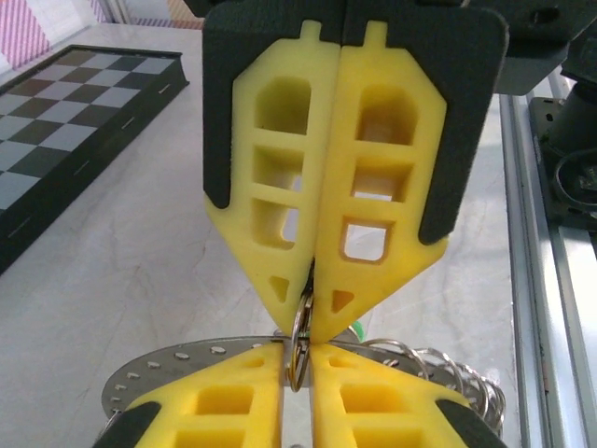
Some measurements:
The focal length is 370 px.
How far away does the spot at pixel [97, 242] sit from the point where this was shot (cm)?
Approx. 31.6 centimeters
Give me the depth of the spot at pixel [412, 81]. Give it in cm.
Approx. 6.3 centimeters
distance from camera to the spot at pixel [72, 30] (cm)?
Approx. 67.7 centimeters
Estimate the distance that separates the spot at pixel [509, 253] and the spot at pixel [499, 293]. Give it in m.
Approx. 0.044 meters
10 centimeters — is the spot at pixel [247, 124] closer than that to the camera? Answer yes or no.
Yes
